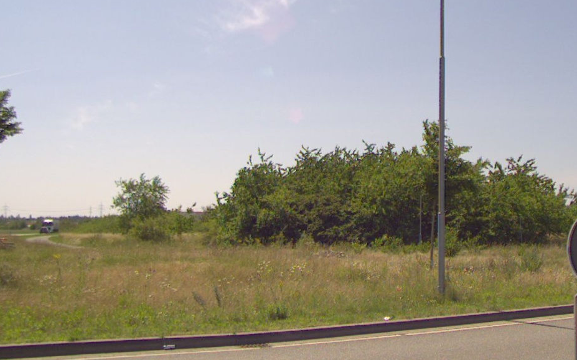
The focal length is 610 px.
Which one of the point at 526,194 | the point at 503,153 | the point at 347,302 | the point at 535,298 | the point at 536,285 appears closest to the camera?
the point at 347,302

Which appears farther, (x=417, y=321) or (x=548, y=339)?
(x=417, y=321)

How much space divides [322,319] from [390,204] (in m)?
37.3

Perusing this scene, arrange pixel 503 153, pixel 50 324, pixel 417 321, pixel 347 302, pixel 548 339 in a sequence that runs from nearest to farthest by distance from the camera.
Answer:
pixel 548 339
pixel 50 324
pixel 417 321
pixel 347 302
pixel 503 153

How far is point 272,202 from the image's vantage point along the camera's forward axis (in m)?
43.9

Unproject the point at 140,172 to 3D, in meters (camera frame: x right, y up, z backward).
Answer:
(-16.86, 0.75, -71.42)

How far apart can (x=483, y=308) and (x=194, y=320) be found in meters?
4.98

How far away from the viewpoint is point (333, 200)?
150ft

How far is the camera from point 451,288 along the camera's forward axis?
38.2ft

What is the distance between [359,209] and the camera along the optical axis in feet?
146

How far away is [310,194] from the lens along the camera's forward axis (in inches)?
1832

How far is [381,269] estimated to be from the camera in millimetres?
14270

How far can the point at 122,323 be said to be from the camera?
863 cm

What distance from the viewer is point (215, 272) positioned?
12.7m

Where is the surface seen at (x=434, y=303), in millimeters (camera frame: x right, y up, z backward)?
(2565, -2074, -10501)

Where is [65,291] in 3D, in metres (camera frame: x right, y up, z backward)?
(-3.91, -1.91, -10.99)

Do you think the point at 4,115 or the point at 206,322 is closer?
the point at 206,322

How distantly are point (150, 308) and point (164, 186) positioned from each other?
65.3 meters

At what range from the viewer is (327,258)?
15.3 metres

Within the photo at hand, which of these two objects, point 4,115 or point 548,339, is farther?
point 4,115

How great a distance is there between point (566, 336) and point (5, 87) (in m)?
12.4

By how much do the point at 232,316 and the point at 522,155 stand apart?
151 ft

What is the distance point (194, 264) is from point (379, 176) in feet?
107
